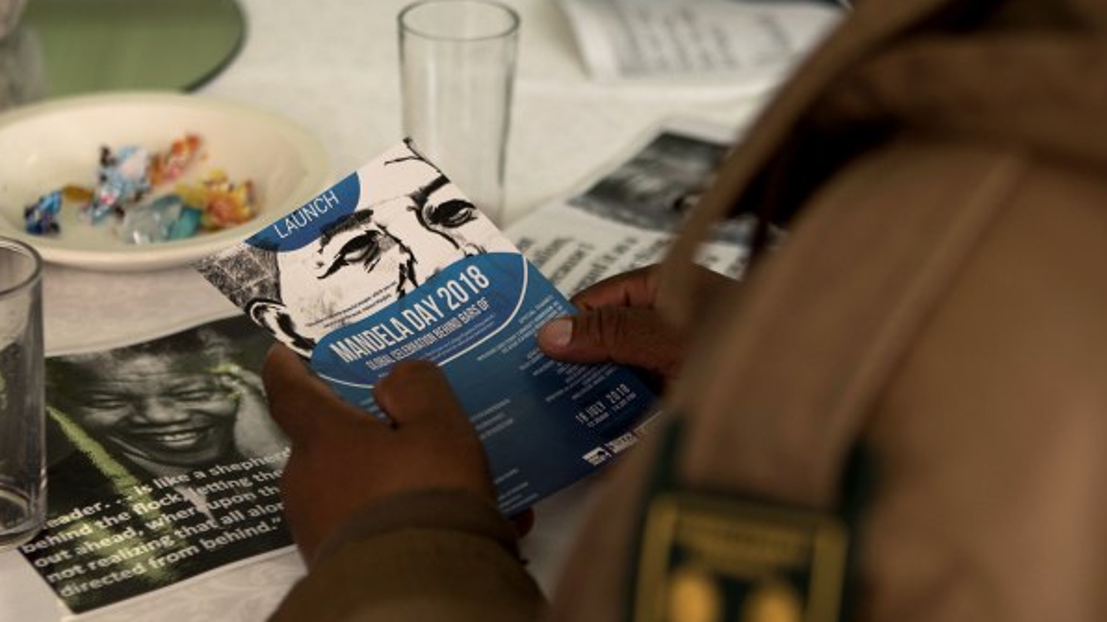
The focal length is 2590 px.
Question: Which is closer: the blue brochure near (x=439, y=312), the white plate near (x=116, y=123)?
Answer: the blue brochure

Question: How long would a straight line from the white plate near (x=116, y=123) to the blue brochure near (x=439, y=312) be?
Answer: 12.3 inches

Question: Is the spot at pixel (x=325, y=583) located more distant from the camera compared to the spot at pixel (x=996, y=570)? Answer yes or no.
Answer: yes

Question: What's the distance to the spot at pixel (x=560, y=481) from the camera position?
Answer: 47.0 inches

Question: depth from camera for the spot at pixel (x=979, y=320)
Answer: 34.7 inches

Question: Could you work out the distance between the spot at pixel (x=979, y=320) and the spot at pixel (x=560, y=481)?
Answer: 13.6 inches

